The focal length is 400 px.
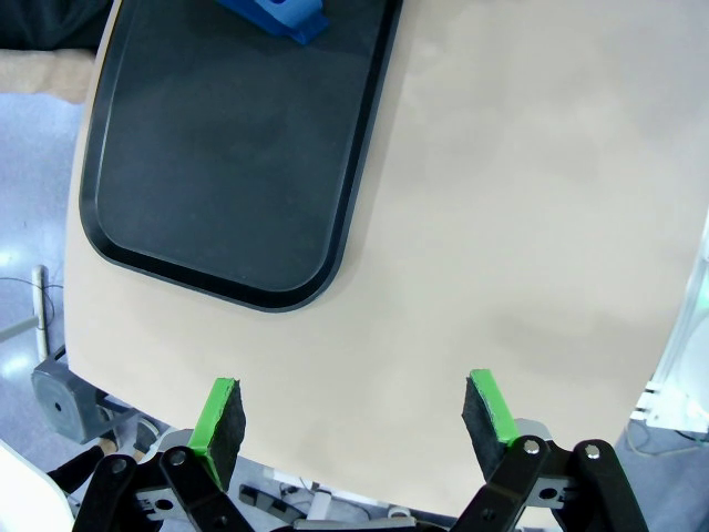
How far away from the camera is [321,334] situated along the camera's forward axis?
326 millimetres

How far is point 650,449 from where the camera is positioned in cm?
117.7

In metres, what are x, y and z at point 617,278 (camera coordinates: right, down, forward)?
(0.216, 0.005, 0.279)

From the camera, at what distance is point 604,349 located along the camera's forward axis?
0.957 ft

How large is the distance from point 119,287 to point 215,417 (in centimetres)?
30.9

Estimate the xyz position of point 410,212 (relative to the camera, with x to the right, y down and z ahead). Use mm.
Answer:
(43, -45, 295)

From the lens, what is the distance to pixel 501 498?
75 millimetres

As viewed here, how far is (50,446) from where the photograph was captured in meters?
1.753

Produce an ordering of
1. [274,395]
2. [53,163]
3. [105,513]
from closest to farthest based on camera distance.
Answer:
[105,513]
[274,395]
[53,163]

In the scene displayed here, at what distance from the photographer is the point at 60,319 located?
4.807 feet

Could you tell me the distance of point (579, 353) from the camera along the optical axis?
0.971 ft

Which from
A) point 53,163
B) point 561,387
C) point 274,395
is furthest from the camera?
point 53,163

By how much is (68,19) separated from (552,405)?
2.090 feet

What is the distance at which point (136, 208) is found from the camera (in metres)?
0.326

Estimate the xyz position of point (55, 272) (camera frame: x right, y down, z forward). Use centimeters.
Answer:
(-130.0, -0.3, 141.8)

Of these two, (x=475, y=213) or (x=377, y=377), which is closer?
(x=475, y=213)

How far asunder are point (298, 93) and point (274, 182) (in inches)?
2.83

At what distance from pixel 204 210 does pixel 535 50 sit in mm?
296

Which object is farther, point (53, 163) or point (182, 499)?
point (53, 163)

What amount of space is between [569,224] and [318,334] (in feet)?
0.721

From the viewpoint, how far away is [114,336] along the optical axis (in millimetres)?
363

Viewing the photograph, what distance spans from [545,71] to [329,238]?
21.5 centimetres

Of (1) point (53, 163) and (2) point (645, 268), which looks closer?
(2) point (645, 268)
